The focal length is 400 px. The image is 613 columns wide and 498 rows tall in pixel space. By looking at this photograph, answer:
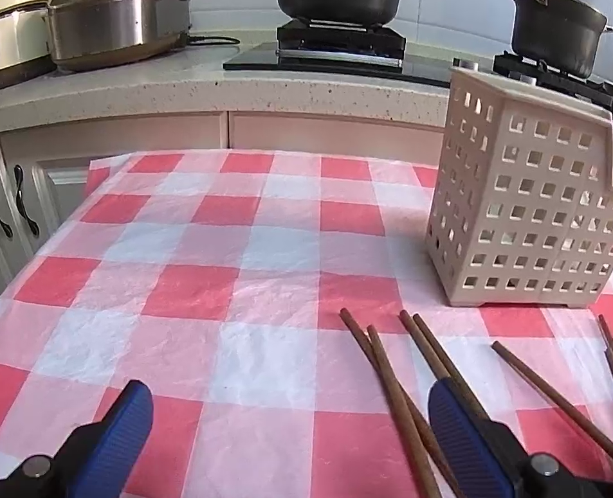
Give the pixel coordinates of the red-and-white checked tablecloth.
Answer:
(228,320)

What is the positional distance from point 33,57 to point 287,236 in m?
0.77

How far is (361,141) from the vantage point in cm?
47.4

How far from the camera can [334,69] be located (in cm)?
49.3

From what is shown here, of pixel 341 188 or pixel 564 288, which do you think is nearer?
pixel 564 288

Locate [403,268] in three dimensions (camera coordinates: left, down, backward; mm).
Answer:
(-73, 14, -292)

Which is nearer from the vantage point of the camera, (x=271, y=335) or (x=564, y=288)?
(x=271, y=335)

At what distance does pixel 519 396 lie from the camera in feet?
0.64

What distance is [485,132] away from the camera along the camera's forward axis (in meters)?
0.20

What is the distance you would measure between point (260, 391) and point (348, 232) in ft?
0.57

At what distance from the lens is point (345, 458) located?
6.44 inches

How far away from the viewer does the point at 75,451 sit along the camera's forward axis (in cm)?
7.0

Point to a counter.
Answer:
(137, 96)

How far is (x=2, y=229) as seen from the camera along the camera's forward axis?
21.72 inches

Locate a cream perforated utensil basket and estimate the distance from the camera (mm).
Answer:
(530,204), 211 mm

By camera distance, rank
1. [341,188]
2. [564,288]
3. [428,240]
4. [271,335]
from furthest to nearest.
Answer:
[341,188], [428,240], [564,288], [271,335]

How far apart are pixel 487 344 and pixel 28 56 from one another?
0.94m

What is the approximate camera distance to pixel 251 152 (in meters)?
0.48

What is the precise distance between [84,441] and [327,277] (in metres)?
0.22

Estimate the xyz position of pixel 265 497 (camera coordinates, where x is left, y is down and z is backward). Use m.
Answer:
(0.017, 0.106, -0.145)
